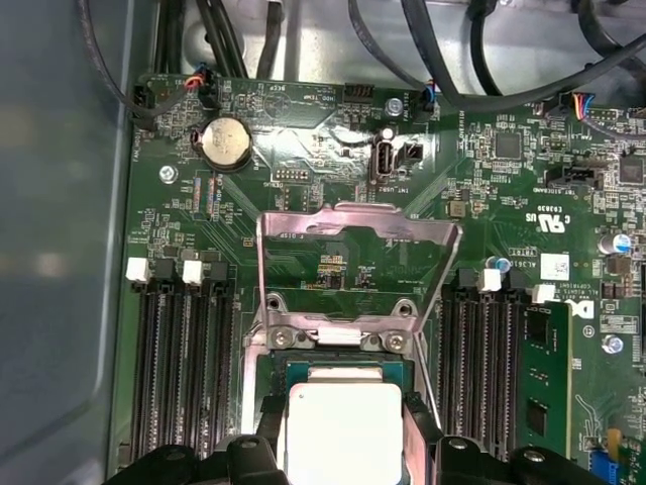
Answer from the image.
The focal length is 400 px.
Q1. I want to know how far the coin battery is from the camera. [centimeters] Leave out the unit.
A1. 16.4

